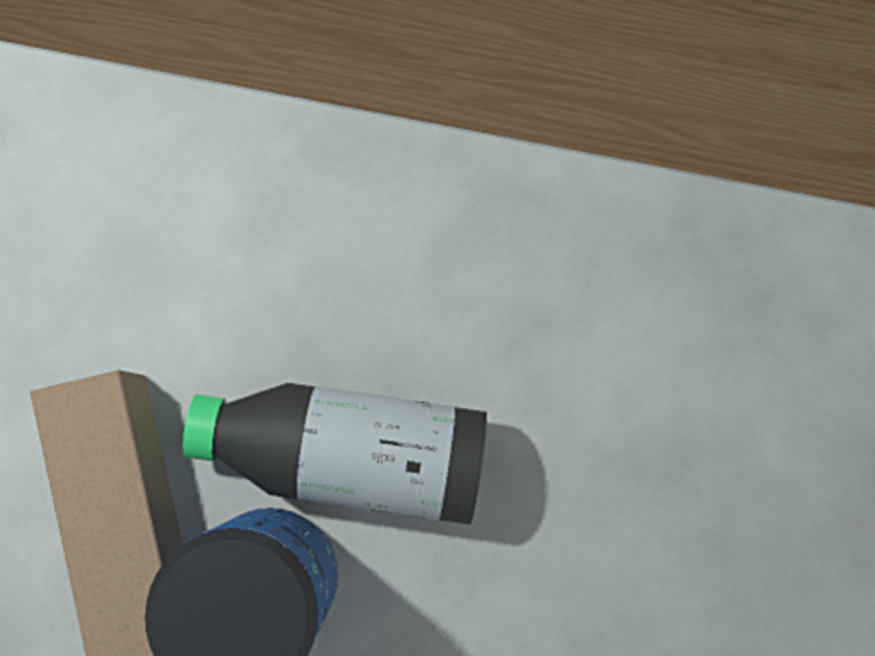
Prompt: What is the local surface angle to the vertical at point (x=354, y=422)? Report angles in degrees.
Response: approximately 62°

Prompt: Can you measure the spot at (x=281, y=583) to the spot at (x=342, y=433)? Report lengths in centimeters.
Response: approximately 9.1 centimetres

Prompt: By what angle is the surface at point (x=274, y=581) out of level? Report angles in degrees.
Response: approximately 0°

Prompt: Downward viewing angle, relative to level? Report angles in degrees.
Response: approximately 85°

